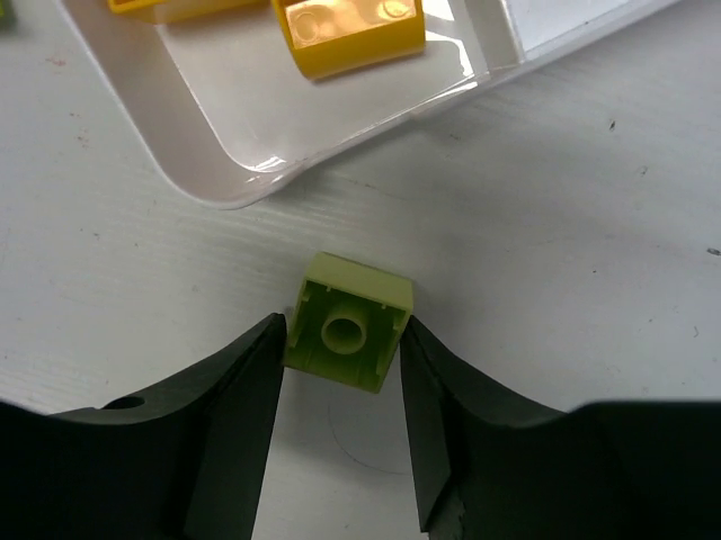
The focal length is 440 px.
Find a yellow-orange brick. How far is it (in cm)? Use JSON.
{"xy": [349, 33], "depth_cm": 10.0}
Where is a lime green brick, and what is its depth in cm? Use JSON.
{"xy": [349, 336], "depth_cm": 13.7}
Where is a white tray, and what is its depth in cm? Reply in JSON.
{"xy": [214, 180], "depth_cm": 12.6}
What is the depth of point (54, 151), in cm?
13.7
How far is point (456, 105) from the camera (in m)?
0.122
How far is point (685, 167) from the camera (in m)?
0.123
